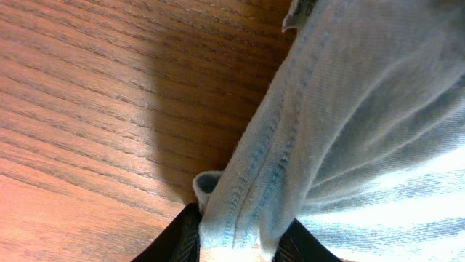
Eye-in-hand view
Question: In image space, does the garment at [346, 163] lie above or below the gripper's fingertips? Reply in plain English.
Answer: The garment at [346, 163] appears above the gripper's fingertips in the 2D image.

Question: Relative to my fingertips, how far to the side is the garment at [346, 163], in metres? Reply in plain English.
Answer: Centering the tool tip on the garment at [346, 163] calls for a sideways translation of 0.040 m right.

